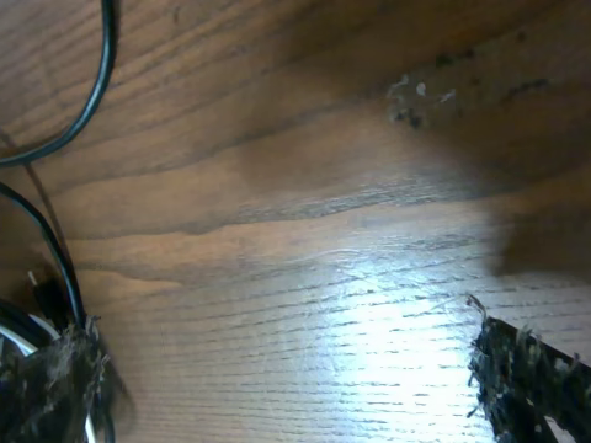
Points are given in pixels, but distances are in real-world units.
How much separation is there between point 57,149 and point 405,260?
148mm

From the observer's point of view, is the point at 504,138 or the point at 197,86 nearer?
the point at 504,138

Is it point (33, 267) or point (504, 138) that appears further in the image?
point (33, 267)

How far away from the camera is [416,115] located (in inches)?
4.35

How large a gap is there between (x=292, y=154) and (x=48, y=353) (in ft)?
0.276

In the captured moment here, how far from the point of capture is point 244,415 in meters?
0.168

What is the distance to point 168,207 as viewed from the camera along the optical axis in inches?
5.96

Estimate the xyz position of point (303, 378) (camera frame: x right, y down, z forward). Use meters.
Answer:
(0.003, 0.059, 0.150)

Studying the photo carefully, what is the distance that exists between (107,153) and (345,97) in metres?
0.098

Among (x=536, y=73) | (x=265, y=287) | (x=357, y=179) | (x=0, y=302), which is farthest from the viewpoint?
(x=0, y=302)

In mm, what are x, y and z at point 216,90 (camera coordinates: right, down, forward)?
(-26, -43, 130)

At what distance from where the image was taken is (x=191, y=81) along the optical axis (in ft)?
0.435

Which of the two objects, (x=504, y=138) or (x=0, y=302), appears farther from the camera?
(x=0, y=302)

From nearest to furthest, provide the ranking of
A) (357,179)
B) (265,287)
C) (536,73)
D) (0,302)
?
1. (536,73)
2. (357,179)
3. (265,287)
4. (0,302)

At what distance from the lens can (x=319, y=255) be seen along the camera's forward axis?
13.3 centimetres

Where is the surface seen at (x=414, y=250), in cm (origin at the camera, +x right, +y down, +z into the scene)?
(3.5, 0.9, 12.2)

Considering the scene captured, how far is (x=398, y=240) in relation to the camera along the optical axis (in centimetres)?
12.2

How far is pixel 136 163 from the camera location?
0.496 ft

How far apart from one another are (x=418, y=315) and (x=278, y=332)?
0.167 feet

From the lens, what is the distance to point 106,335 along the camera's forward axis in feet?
0.617

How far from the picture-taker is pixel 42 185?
17.5 centimetres

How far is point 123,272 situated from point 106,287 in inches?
0.61

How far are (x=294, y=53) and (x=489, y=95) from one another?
0.054m
